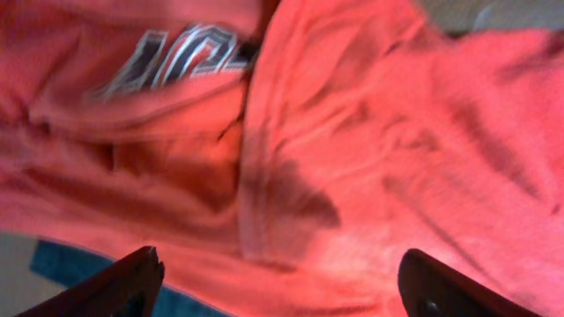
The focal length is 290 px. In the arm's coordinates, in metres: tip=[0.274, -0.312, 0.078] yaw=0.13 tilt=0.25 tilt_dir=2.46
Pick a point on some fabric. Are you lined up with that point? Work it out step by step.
Fabric: at (379, 152)
Going straight down, the gripper lands at: (295, 208)
Offset right in the image ≈ 0.037 m
Offset up in the image ≈ 0.028 m
Image right, in the arm's axes = (cos(yaw), sin(yaw)) = (cos(0.13), sin(0.13)) = (0.992, 0.130)
Image up, in the arm's axes = (-sin(yaw), cos(yaw)) = (-0.130, 0.992)
Move = offset right × image right + offset up × image up = 0.037 × (0.992, 0.130) + 0.028 × (-0.130, 0.992) = (0.033, 0.033) m
Goal = tip + move = (0.274, -0.312) + (0.033, 0.033) = (0.307, -0.279) m
Length of the move = √(0.033² + 0.033²) = 0.047 m
Lined up (within 0.02 m)? 0.047 ≥ 0.02, so no
